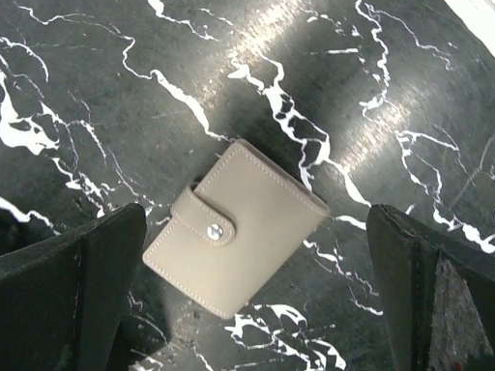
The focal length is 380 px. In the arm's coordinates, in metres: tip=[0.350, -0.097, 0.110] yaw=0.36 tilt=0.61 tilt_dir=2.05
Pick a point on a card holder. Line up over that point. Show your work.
Card holder: pixel (238, 224)
Spot straight below the gripper: (269, 160)
Gap right in the picture ≈ -0.020 m
Gap up in the picture ≈ -0.041 m
Picture right, in the arm's axes = (cos(yaw), sin(yaw)) = (cos(0.36), sin(0.36)) = (0.936, 0.352)
Picture up, in the arm's axes = (-sin(yaw), cos(yaw)) = (-0.352, 0.936)
Move = gap right * picture right + gap up * picture up = -0.020 * (0.936, 0.352) + (-0.041) * (-0.352, 0.936) = (-0.004, -0.045) m
Target = tip + move = (0.350, -0.097) + (-0.004, -0.045) = (0.346, -0.142) m
Distance to move = sqrt((-0.004)^2 + (-0.045)^2) = 0.045 m
Lined up before moving (within 0.02 m)? 0.045 >= 0.02, so no
